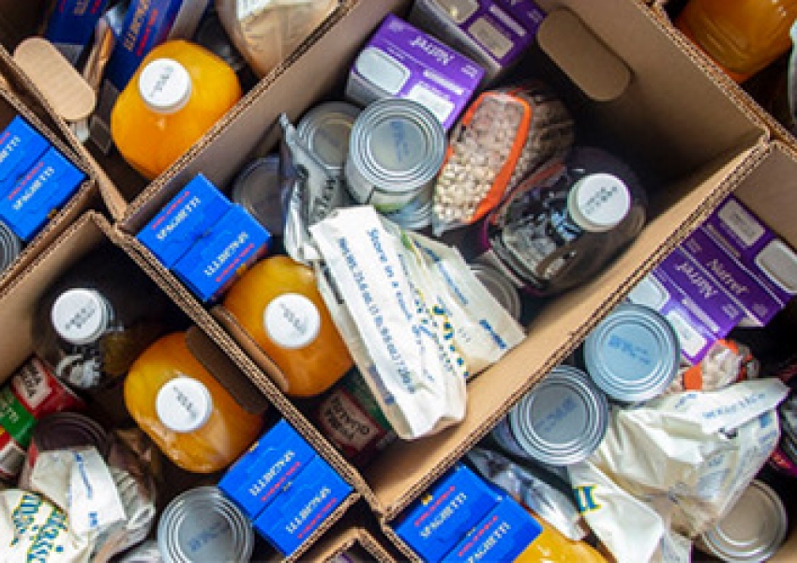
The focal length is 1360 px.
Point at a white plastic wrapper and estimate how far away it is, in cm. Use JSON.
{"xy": [408, 316], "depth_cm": 104.1}
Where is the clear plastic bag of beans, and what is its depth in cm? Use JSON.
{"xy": [498, 151], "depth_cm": 112.0}
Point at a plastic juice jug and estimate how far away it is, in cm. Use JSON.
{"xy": [98, 318], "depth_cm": 104.5}
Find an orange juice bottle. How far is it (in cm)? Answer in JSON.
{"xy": [291, 324], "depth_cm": 102.5}
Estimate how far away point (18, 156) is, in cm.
105.7
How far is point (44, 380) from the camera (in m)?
1.169
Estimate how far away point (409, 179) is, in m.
1.075
